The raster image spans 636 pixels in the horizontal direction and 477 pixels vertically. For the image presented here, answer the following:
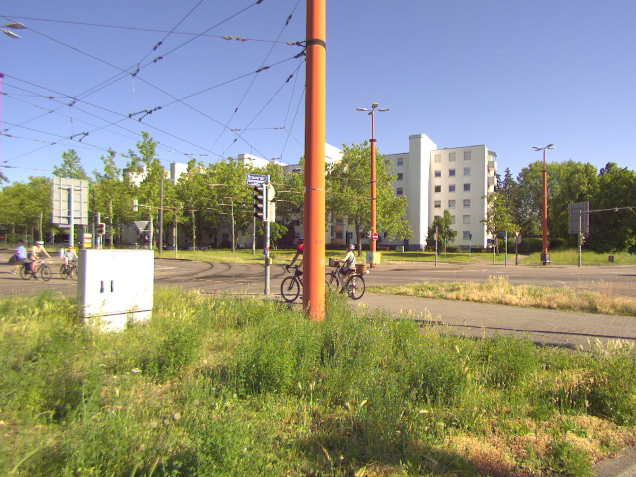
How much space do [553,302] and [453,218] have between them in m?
63.5

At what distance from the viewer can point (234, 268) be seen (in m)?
26.5

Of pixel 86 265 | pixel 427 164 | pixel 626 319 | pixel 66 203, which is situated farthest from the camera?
pixel 427 164

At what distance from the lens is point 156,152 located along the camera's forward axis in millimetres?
47911

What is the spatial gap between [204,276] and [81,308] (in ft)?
45.9

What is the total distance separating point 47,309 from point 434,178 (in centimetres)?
7173

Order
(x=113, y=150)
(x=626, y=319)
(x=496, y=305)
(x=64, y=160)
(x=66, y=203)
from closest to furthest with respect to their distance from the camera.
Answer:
(x=626, y=319)
(x=496, y=305)
(x=66, y=203)
(x=113, y=150)
(x=64, y=160)

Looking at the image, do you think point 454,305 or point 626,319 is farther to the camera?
point 454,305

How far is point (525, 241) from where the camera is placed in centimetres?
6196

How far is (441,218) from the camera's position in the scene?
194 ft

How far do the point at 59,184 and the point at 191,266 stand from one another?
1152 cm

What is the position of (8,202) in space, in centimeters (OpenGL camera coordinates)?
(-5293, 585, -6974)

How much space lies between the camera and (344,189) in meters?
51.7

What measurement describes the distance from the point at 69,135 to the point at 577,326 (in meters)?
17.1

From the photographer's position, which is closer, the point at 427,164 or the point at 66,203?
the point at 66,203

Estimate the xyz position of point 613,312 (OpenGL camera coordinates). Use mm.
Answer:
(6968, -1670, -8903)

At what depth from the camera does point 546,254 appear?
51.3 m

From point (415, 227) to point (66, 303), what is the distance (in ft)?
220

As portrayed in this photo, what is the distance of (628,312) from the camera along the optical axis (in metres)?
8.81

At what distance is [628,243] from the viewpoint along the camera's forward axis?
190 feet

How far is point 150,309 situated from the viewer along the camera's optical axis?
9.04 metres

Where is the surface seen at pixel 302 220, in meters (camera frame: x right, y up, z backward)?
(-0.28, 0.33, -7.64)
